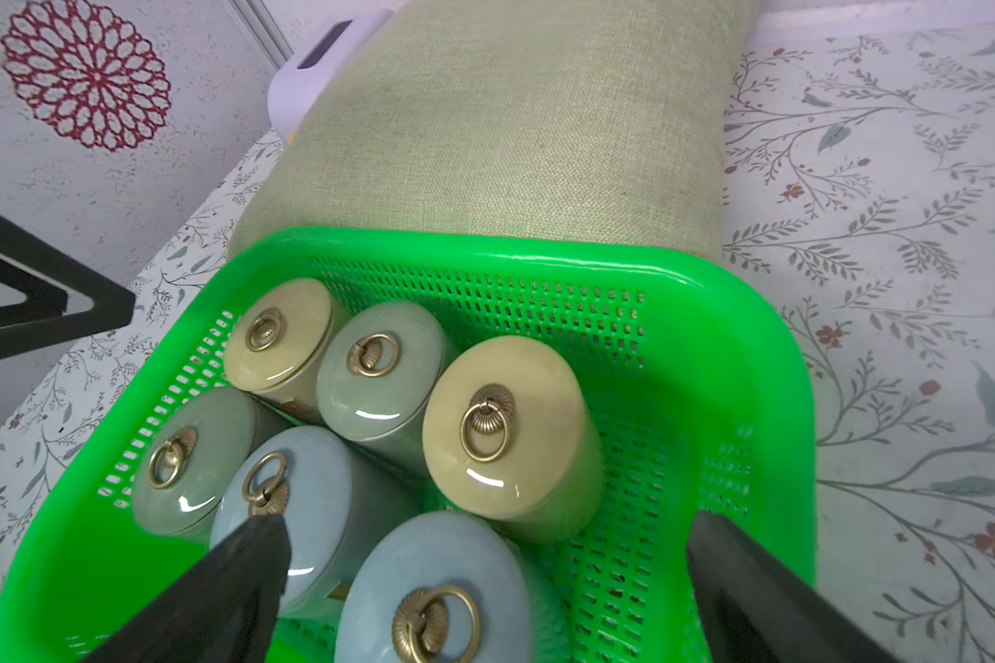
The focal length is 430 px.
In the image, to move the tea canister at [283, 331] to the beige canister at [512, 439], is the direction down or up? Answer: Down
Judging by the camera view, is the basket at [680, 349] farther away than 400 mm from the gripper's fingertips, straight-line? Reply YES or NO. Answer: NO
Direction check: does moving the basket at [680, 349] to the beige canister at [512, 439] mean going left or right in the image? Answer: Left
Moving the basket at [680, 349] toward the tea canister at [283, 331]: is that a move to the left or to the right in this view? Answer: Left
